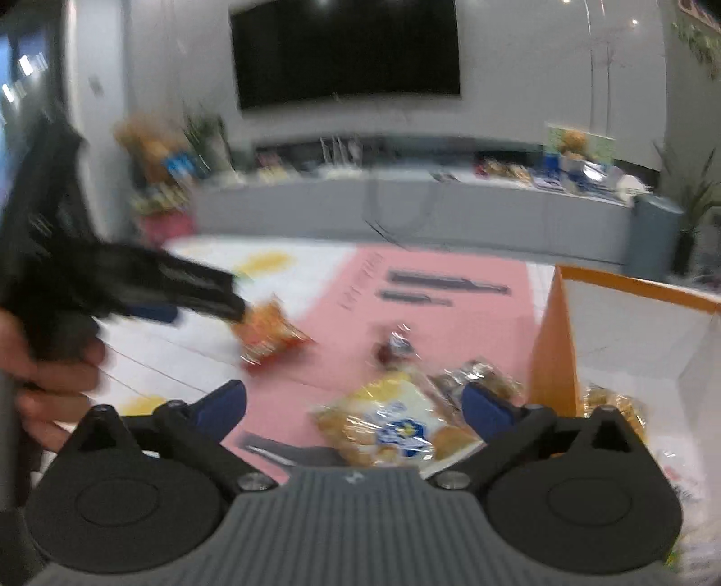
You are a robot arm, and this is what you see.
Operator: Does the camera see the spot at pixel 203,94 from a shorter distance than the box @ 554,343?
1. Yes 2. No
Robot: 2
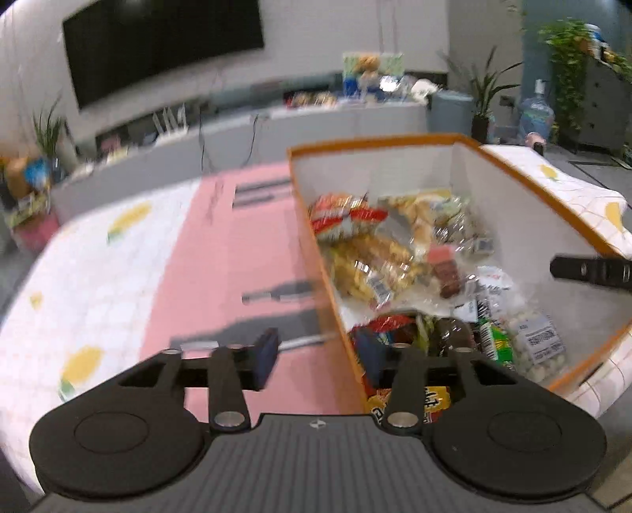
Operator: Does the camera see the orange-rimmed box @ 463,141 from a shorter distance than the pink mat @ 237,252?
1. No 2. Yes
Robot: 2
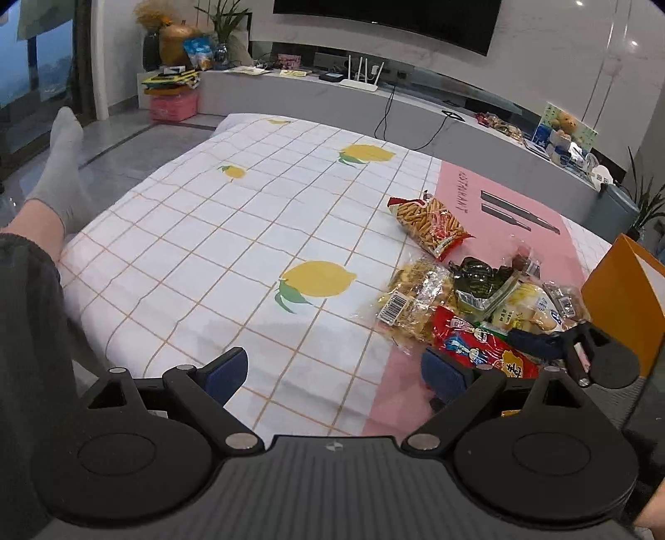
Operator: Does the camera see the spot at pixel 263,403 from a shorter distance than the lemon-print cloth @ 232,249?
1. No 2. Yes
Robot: 2
